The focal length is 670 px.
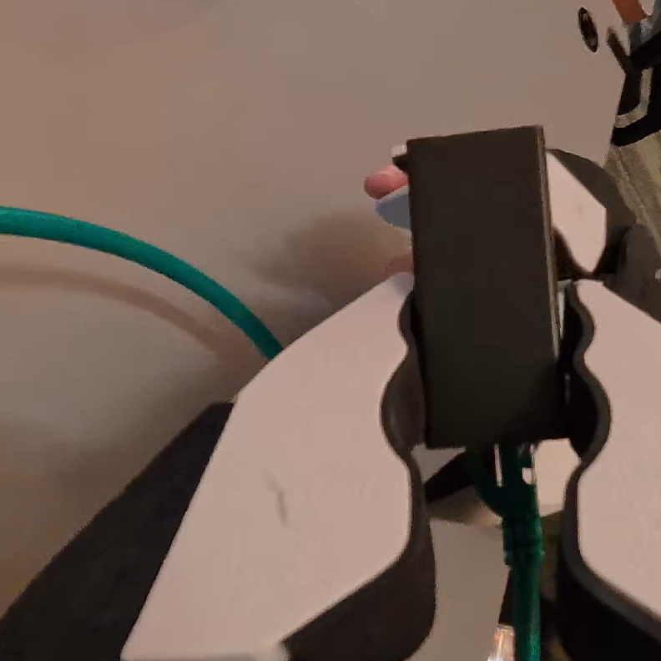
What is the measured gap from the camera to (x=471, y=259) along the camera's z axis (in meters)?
0.108

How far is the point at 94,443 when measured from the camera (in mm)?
224

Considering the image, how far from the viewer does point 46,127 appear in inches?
9.05

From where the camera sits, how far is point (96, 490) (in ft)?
0.726

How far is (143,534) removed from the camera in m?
0.081
